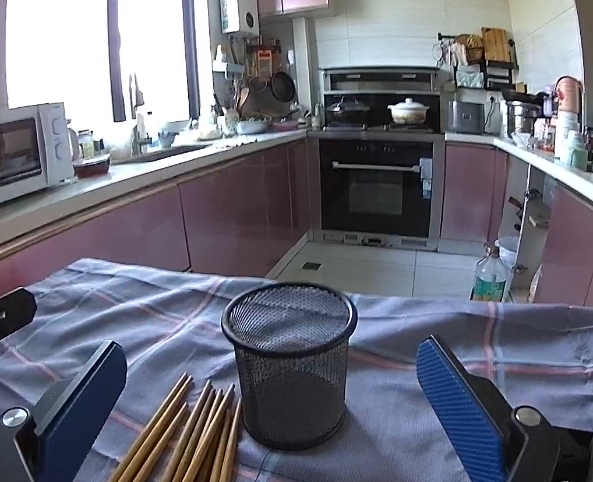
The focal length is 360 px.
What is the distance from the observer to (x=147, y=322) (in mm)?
383

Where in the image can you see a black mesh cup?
[289, 365]

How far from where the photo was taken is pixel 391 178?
2225 millimetres

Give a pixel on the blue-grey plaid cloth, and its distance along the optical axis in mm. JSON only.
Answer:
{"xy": [530, 365], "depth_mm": 274}

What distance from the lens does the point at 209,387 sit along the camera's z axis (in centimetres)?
28.8

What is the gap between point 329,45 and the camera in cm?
252.5

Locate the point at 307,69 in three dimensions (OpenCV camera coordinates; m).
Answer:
(0.102, -1.349, 2.589)

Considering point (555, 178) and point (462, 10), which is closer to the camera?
point (555, 178)

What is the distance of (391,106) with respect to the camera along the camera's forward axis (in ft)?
7.500

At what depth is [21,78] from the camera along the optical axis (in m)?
1.012

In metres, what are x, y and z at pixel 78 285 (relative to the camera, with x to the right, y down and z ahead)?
(-0.317, 0.066, 0.451)

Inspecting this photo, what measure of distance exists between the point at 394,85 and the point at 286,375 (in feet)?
8.665

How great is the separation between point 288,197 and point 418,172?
840 millimetres

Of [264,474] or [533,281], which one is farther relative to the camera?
[533,281]

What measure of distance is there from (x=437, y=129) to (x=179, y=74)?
5.851 ft

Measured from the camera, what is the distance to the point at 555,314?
326mm

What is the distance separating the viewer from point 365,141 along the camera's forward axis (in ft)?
7.221

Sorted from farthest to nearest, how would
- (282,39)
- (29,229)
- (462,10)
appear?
1. (282,39)
2. (462,10)
3. (29,229)

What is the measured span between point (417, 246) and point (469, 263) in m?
0.381
